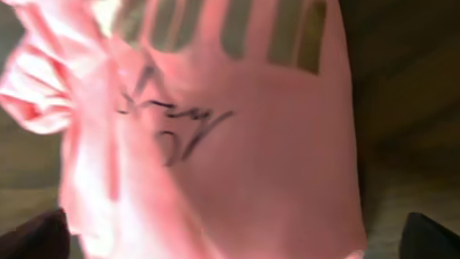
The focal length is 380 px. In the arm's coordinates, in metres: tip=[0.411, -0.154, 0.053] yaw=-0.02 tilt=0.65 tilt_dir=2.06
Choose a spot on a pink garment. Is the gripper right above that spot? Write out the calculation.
Pink garment: at (177, 61)
Where the gripper would land: (255, 229)
Gap right in the picture: about -0.030 m
Gap up in the picture: about 0.054 m
Picture right, in the arm's axes = (cos(yaw), sin(yaw)) = (cos(-0.02), sin(-0.02)) = (1.000, -0.020)
Picture up, in the arm's axes = (-sin(yaw), cos(yaw)) = (0.020, 1.000)
Move = gap right * picture right + gap up * picture up = -0.030 * (1.000, -0.020) + 0.054 * (0.020, 1.000) = (-0.029, 0.055) m
New position = tip + move = (0.411, -0.154) + (-0.029, 0.055) = (0.382, -0.099) m
Distance to move = sqrt((-0.029)^2 + 0.055^2) = 0.062 m
Lined up (within 0.02 m)? 0.062 >= 0.02, so no
